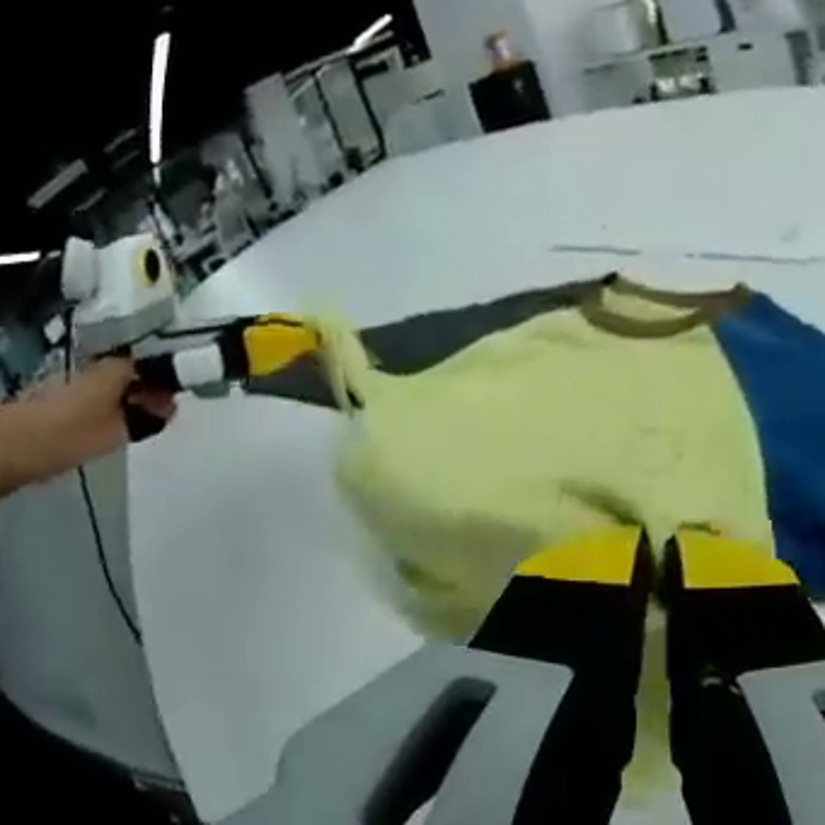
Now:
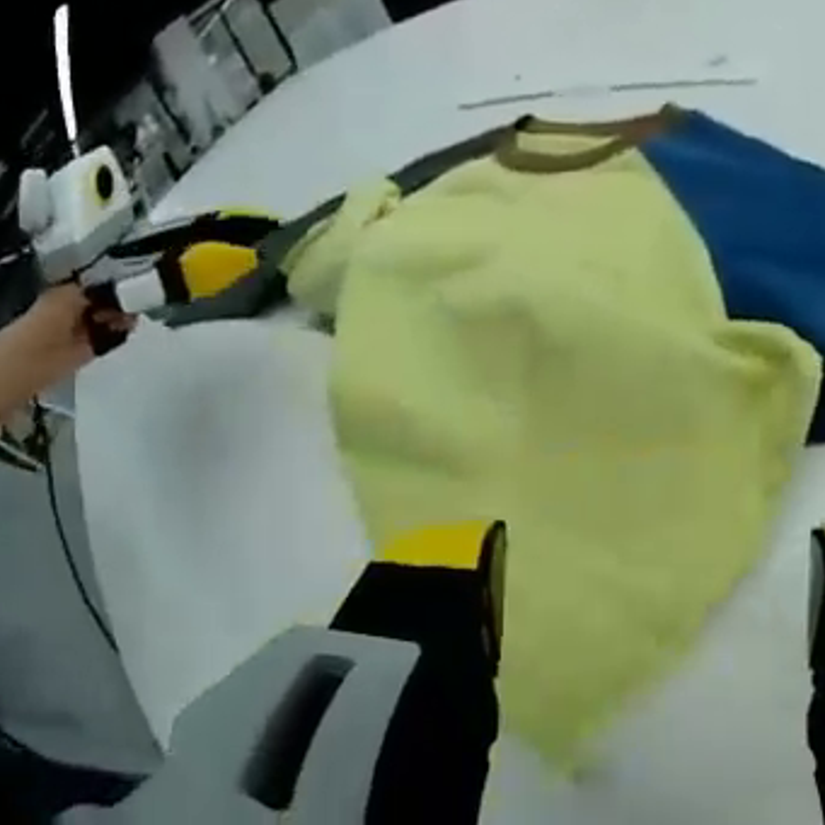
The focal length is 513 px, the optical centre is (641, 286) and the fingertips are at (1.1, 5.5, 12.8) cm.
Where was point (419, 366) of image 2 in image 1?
[483, 508]
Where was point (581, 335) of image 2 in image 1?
[638, 503]
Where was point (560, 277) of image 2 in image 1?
[626, 439]
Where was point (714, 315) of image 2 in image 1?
[757, 500]
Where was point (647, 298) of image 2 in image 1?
[700, 474]
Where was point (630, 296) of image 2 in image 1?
[686, 470]
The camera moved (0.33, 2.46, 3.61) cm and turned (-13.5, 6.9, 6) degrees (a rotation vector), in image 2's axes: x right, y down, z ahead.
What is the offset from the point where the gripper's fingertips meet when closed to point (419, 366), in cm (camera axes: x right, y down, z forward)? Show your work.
Same point in image 1: (483, 508)
Lens distortion: too large to triangulate
Depth ≈ 18.5 cm
Right of the camera ≈ -8.7 cm
Down from the camera ≈ 3.1 cm
From the fingertips = (right, down, depth) - fingertips = (-8.7, 3.1, 18.5) - (1.1, 5.5, 12.8) = (-9.8, -2.4, 5.7) cm
Between the fingers? no
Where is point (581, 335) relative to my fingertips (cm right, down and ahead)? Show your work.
Same point in image 1: (638, 503)
Lens distortion: too large to triangulate
Depth ≈ 18.1 cm
Right of the camera = (x - centre x) · depth / focal length = (581 - 641) · 18.1 / 513 = -2.1 cm
Down from the camera = (y - centre y) · depth / focal length = (335 - 286) · 18.1 / 513 = 1.7 cm
From the fingertips = (right, down, depth) - fingertips = (-2.1, 1.7, 18.1) - (1.1, 5.5, 12.8) = (-3.2, -3.8, 5.3) cm
Between the fingers? no
